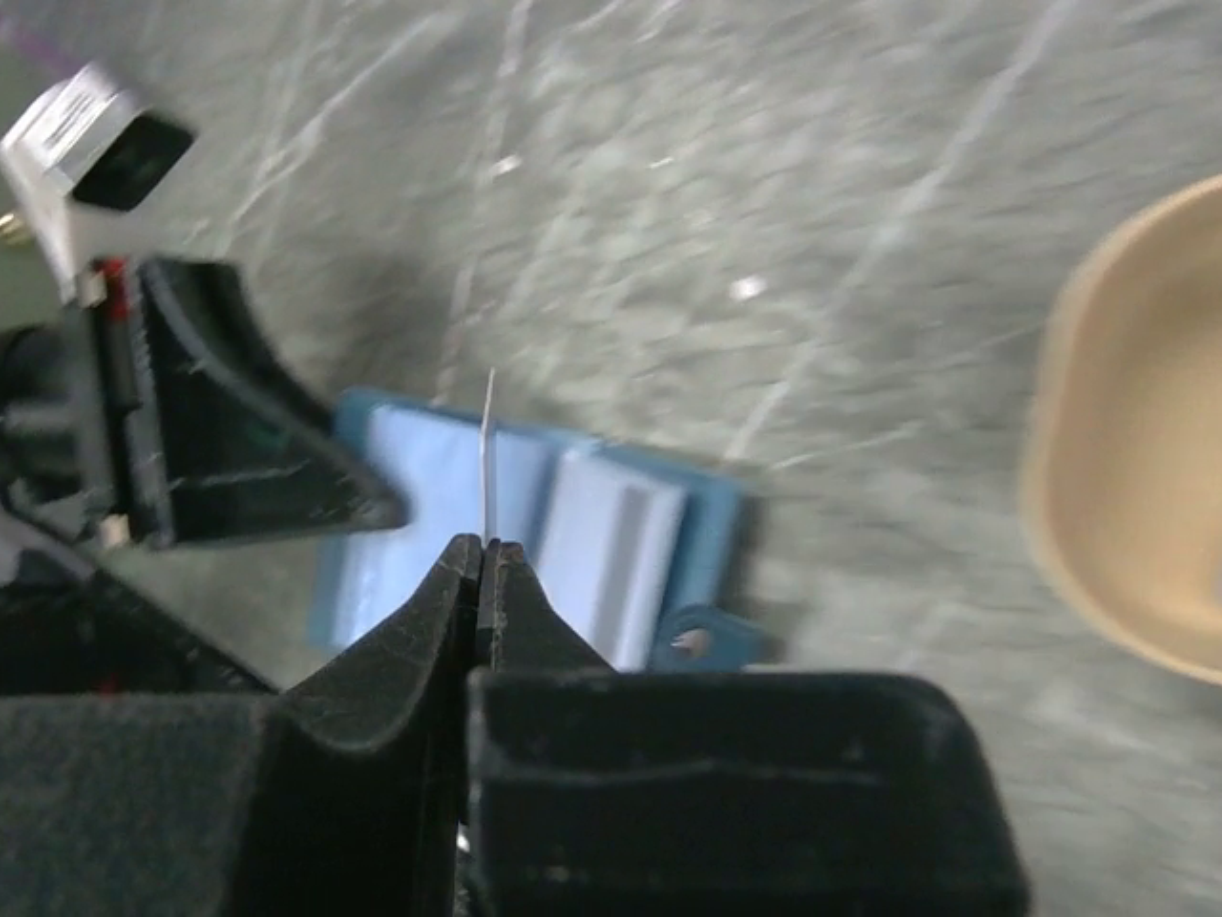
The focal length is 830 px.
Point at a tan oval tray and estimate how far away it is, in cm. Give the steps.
Location: (1184, 306)
Edges: (1169, 199), (1169, 665)
Size in the image = 665 - 199 = 466 px
Actual size ~ 10.2 cm
Distance from the camera = focal length * actual size / size in the image = 830 * 10.2 / 466 = 18.2 cm
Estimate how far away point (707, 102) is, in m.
0.270
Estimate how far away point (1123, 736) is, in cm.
20.5
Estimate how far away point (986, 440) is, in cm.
22.3
